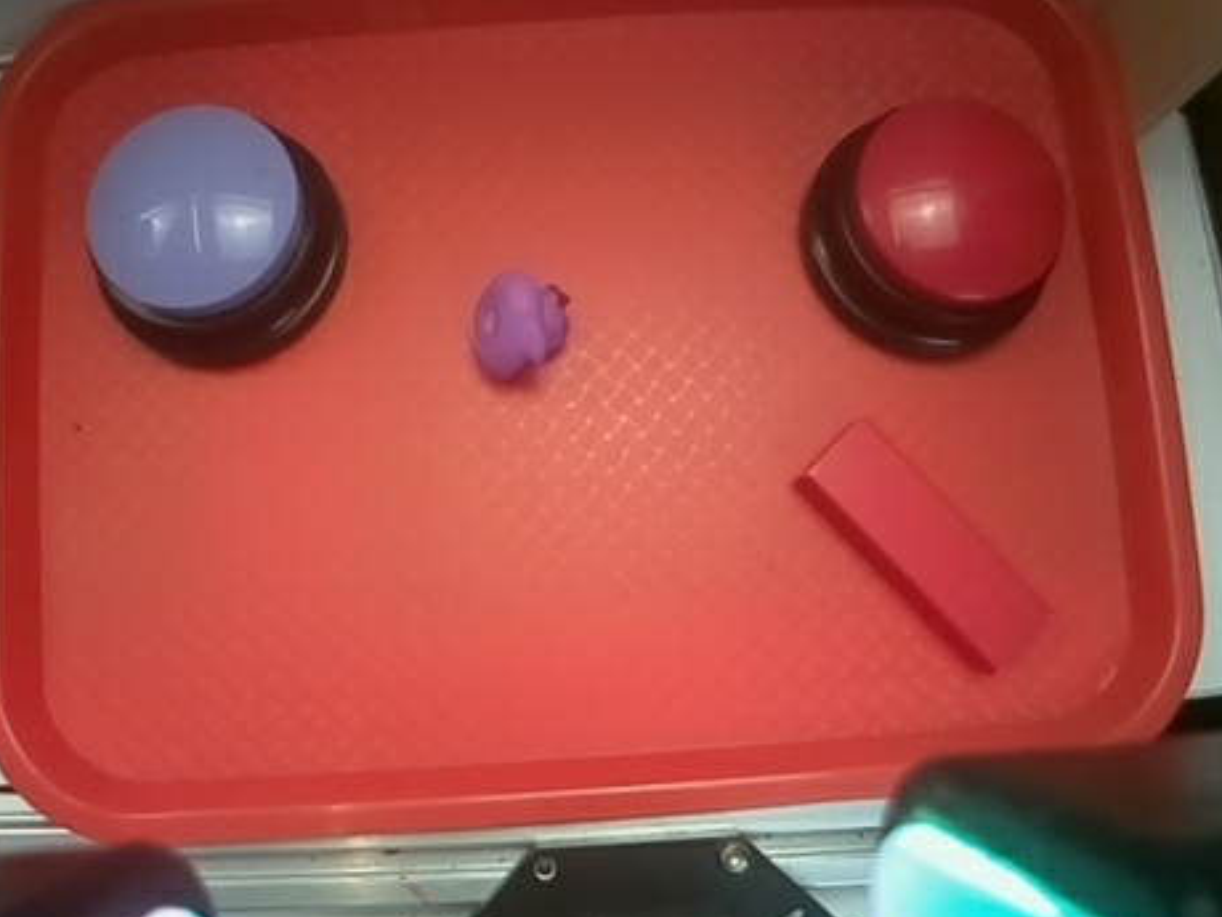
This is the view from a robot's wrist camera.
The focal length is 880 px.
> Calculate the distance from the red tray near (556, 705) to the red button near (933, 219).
That's roughly 8 inches.
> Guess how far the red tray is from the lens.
The red tray sits about 11 inches away.
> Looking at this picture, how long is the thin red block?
Probably 4 inches.
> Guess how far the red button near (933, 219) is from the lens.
Looks like 11 inches.
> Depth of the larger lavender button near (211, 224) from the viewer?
Estimated at 10 inches.
